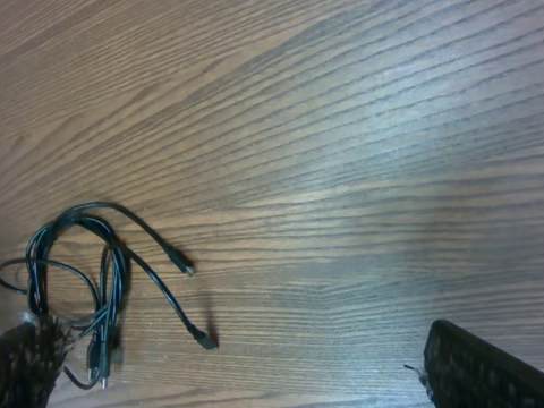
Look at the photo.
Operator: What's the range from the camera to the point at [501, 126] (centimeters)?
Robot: 23.3
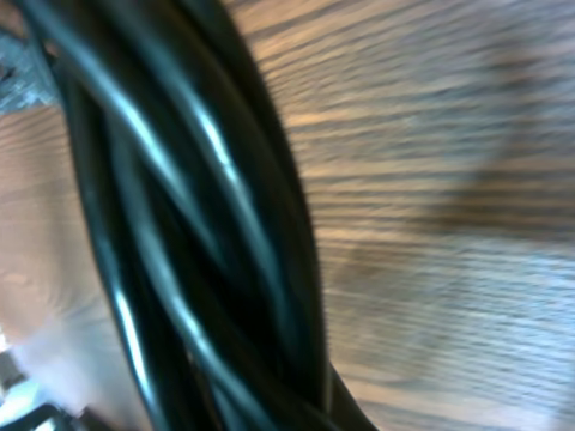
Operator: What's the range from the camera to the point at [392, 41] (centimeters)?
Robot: 9.1
